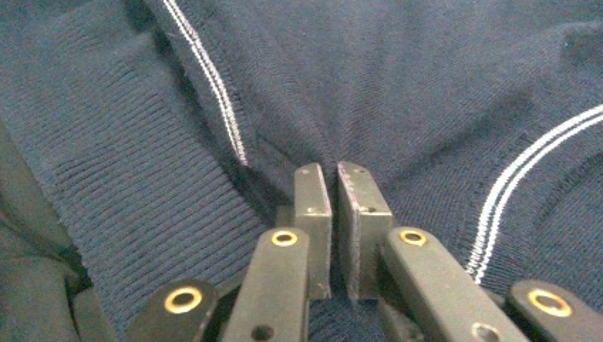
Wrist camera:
the depth at the fabric seen at 334,121?
162mm
When you look at this photo, can you tell me which of the two, the point at 178,126 or the point at 474,37, is positioned farther away from the camera that took it?
the point at 474,37
How far off is the point at 461,39 from whoever took this picture?
193mm
What's the camera depth reading for the point at 592,94?
176mm
Which of the two, the point at 430,37 or the point at 465,241, is further from the camera?
the point at 430,37
